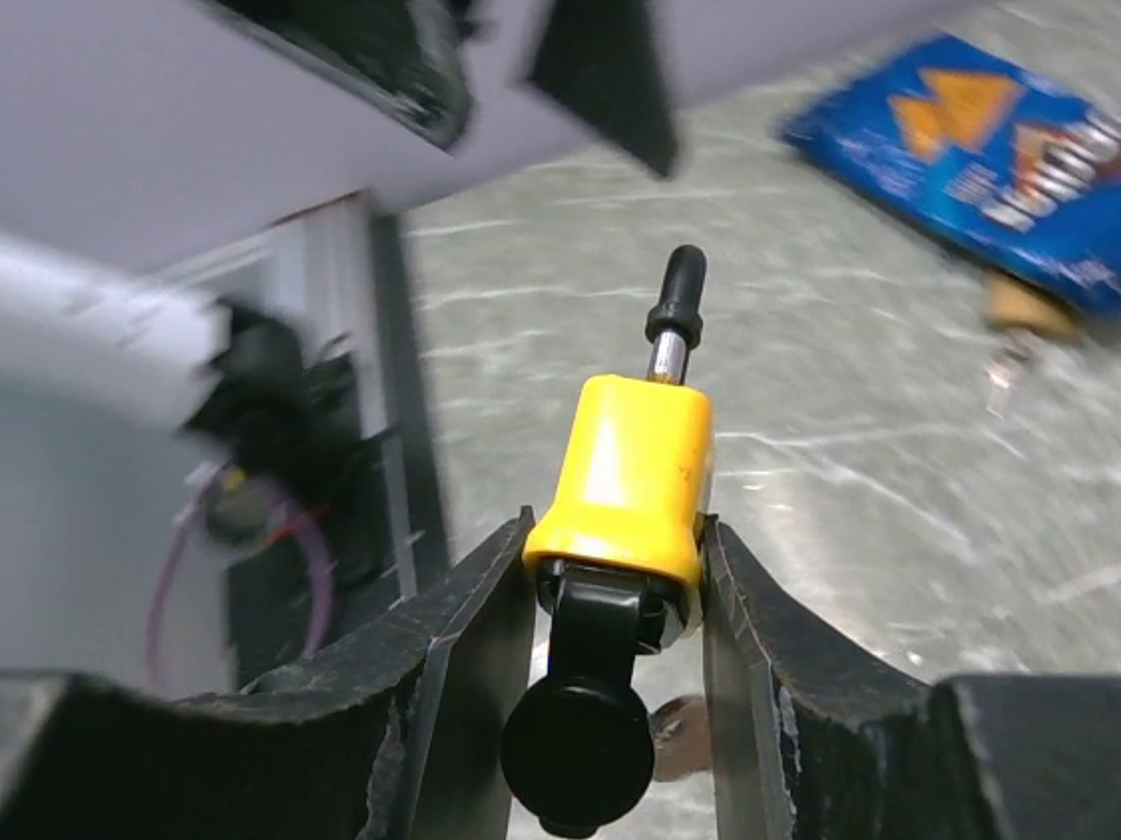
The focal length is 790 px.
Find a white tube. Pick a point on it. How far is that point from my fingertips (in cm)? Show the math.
Where the fingertips would meet: at (617, 540), depth ~ 14.9 cm
White tube: at (124, 343), depth ~ 41.9 cm
Ahead = object depth - fingertip depth = 41.9 - 14.9 = 27.0 cm
Right of the fingertips ~ -27.6 cm
Down from the fingertips ~ -7.3 cm
Straight-line distance = sqrt(ahead**2 + right**2 + down**2) = sqrt(27.0**2 + (-27.6)**2 + (-7.3)**2) = 39.3 cm
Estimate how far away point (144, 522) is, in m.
0.594
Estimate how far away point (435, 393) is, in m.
0.607
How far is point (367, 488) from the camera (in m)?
0.570
